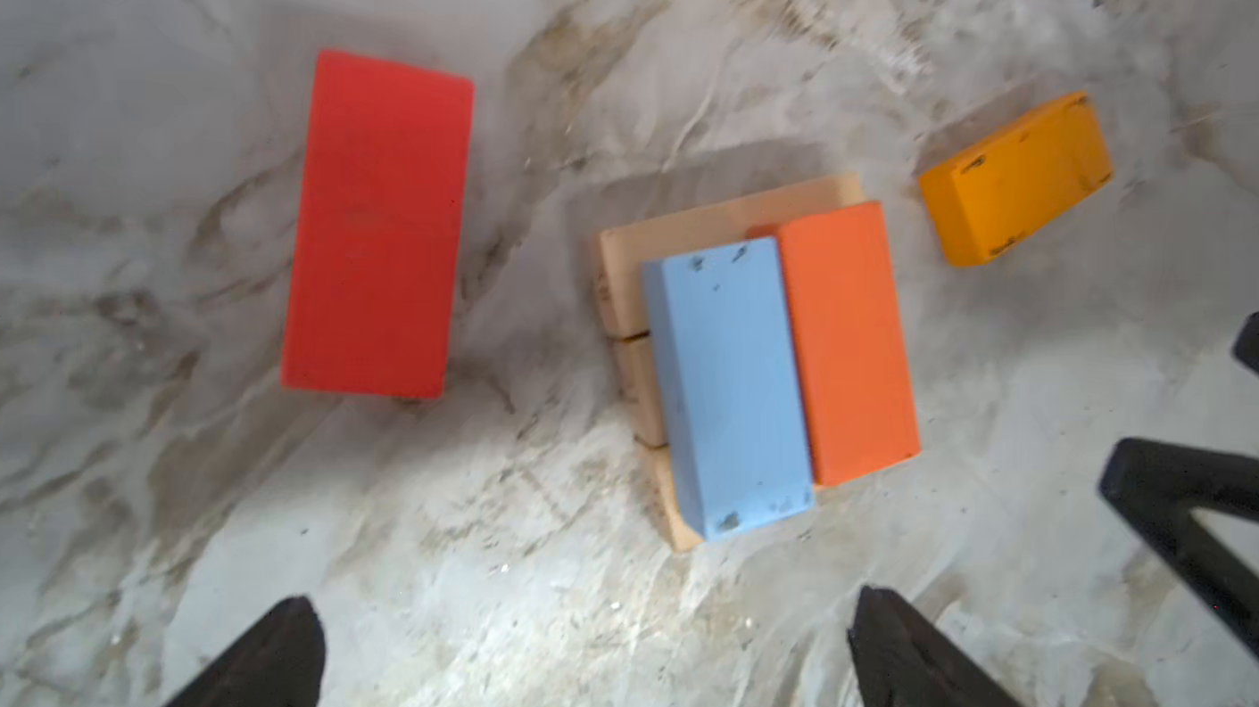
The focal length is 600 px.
(1) Planning a pinch grasp on the red block @ (391, 113): how wide is it in centimeters?
Solution: 2.9 centimetres
(2) Measure the straight-line distance from the red block @ (391, 113) to the blue block @ (712, 295). Use centimeters.
Solution: 7.6 centimetres
(3) how long is the thing, the orange block @ (837, 266)
Use centimeters.
Solution: 6.0 centimetres
(4) The red block @ (391, 113) or the orange block @ (837, 266): which one is nearer the camera?
Solution: the red block
(5) Does the blue block @ (712, 295) have a width larger than 5.1 centimetres?
Solution: no
(6) The blue block @ (712, 295) — depth in centimeters?
Solution: 13.6 centimetres
(7) how long is the thing, the blue block @ (712, 295)
Use centimeters.
Solution: 6.0 centimetres
